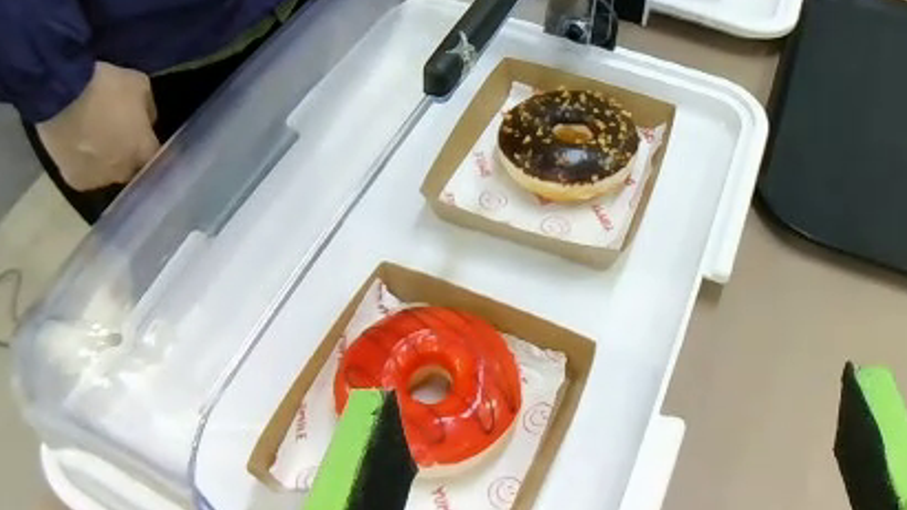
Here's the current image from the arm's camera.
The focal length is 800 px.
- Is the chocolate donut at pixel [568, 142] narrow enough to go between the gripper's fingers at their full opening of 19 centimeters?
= Yes.
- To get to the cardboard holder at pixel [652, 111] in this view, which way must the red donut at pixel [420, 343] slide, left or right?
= right
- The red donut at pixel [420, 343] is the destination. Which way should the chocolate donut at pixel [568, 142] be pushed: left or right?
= left
